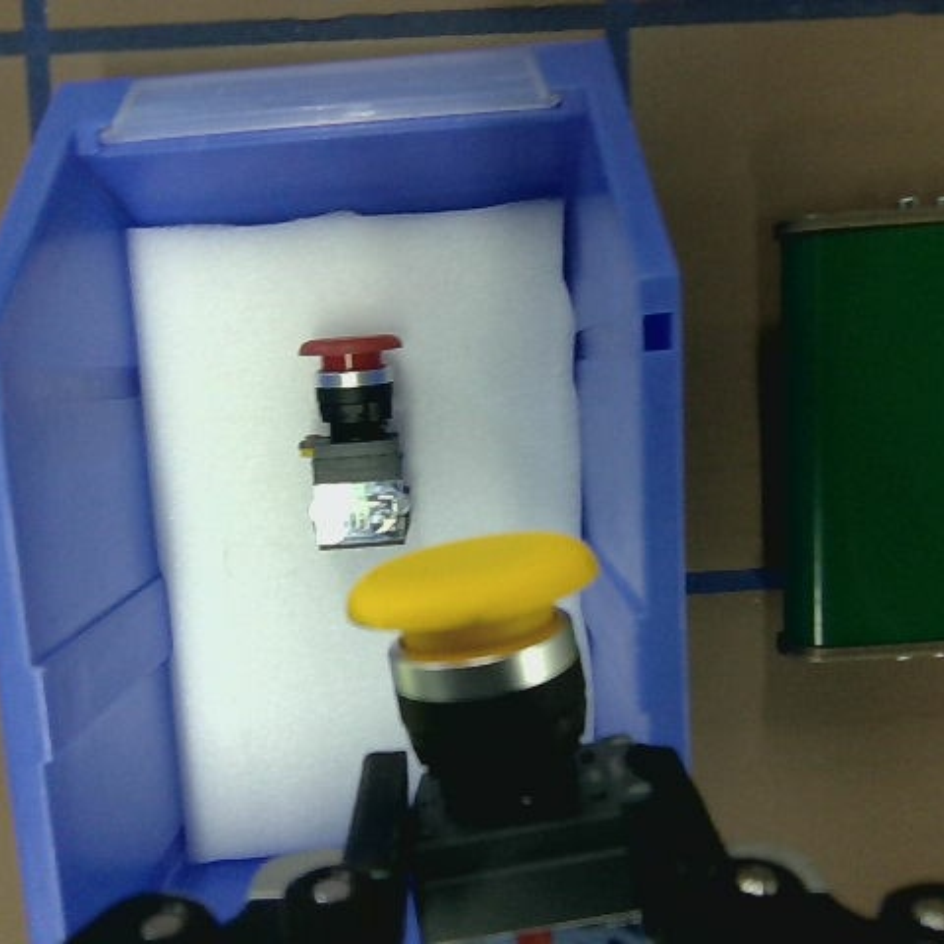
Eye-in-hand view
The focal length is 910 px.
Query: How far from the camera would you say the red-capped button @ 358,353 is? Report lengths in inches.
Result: 12.8 inches
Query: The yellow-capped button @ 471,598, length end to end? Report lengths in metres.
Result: 0.043 metres
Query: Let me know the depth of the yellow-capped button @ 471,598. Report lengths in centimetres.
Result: 14.9 centimetres
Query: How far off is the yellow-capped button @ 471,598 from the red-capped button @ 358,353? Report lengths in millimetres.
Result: 191 millimetres
